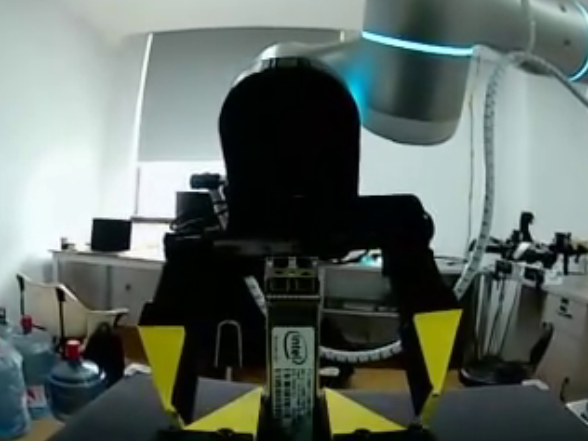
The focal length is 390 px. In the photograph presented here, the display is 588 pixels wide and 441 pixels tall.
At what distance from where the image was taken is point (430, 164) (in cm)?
283.4

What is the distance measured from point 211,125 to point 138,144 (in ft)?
2.121

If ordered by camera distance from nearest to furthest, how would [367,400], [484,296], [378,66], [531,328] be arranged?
[378,66] → [367,400] → [531,328] → [484,296]

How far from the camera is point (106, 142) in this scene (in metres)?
3.058

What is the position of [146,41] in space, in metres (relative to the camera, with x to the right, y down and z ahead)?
(-1.299, -1.600, 3.043)

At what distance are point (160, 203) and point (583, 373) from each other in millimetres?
3084

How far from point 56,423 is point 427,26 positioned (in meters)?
1.966

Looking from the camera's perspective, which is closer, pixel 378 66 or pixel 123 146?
pixel 378 66

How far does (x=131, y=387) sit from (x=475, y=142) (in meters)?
2.951

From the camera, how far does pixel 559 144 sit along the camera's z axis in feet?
8.724

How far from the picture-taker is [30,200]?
2128 millimetres

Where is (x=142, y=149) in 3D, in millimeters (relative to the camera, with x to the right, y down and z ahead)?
(-1252, -598, 3044)

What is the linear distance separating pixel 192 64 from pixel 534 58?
314.5 centimetres

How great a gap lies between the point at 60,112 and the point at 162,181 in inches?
40.09

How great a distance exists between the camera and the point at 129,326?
3.014m

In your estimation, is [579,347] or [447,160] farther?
[447,160]

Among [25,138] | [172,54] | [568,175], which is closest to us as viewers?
[25,138]

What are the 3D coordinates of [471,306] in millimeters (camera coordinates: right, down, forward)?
(1232, 578, 2467)

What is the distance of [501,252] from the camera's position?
7.115 feet

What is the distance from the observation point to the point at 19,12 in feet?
5.640

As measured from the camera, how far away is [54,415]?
1.247m

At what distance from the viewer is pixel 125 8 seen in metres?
2.503

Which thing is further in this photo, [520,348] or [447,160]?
[447,160]
